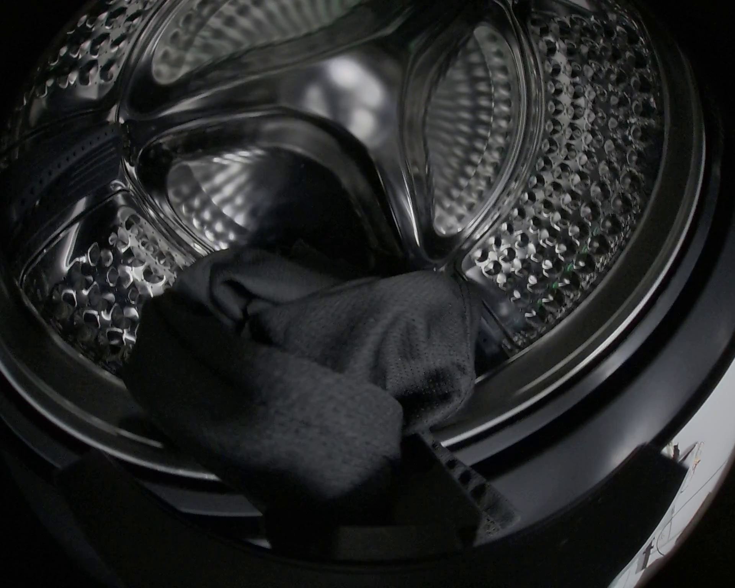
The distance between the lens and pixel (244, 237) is 21 cm.
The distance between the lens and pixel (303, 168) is 17 cm.
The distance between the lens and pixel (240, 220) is 20 cm.
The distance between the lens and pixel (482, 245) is 27 cm.
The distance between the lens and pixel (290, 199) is 19 cm.
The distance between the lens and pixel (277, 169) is 17 cm.
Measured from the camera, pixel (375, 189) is 19 cm away.
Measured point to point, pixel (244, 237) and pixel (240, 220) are 2 cm apart.
